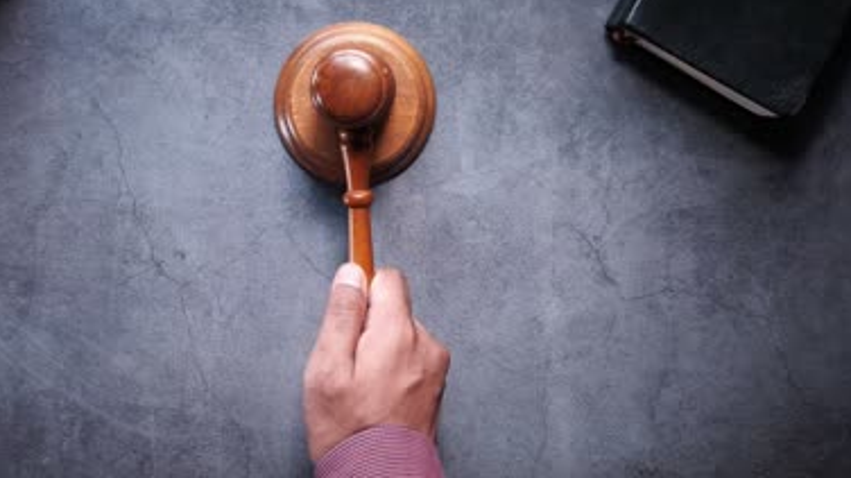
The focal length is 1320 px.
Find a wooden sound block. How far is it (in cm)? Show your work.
Position in the image: (322, 130)
Edge pixels: (274, 112), (433, 91)
Size in pixels = sqrt((433 - 274)^2 + (112 - 91)^2) = 160 px
True size ≈ 9.2 cm
Depth = focal length * true size / size in pixels = 1320 * 9.2 / 160 = 75.9 cm
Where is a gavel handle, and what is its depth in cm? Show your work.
Position in the image: (358, 198)
Edge pixels: (354, 132), (370, 282)
Size in pixels = sqrt((370 - 354)^2 + (282 - 132)^2) = 151 px
True size ≈ 8.0 cm
Depth = focal length * true size / size in pixels = 1320 * 8.0 / 151 = 69.9 cm
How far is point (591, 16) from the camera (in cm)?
80.3
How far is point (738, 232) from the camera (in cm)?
80.5
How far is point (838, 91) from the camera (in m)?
0.803
